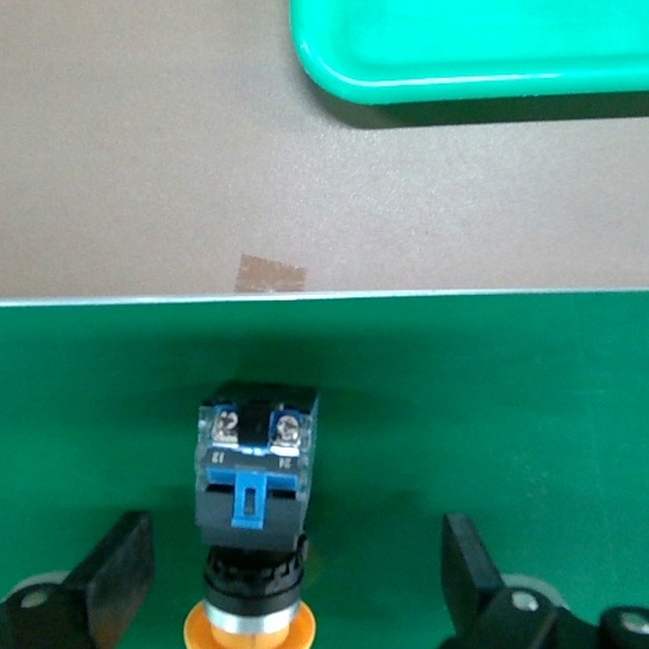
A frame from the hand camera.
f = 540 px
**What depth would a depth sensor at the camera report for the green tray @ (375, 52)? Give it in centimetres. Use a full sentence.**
The green tray @ (375, 52) sits 22.1 centimetres from the camera.

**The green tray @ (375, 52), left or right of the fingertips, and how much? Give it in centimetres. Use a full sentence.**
The left/right displacement of the green tray @ (375, 52) relative to the tool tip is 2.8 centimetres to the right.

